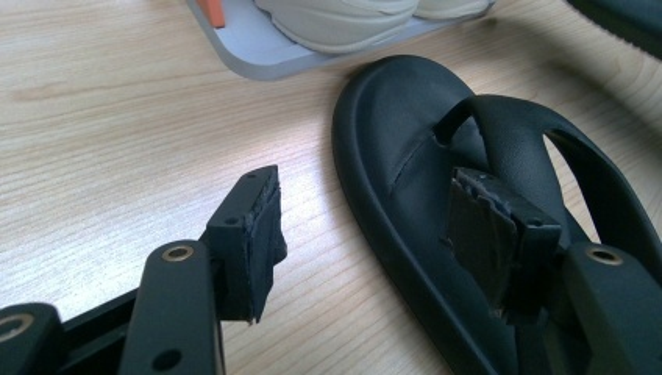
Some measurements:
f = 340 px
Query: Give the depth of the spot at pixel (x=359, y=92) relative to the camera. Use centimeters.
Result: 17.9 cm
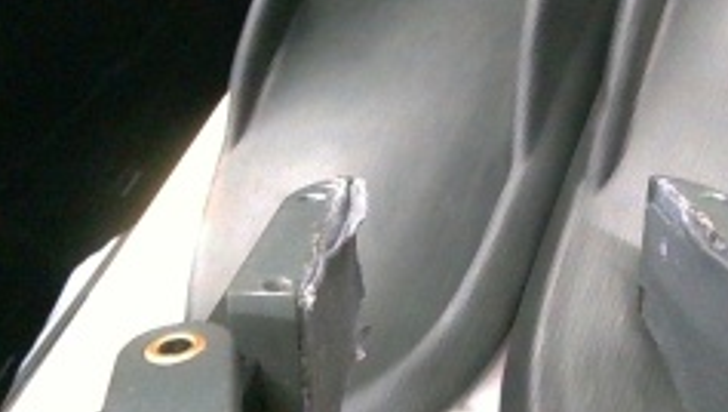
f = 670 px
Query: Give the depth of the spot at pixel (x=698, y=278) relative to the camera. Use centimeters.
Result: 8.2 cm
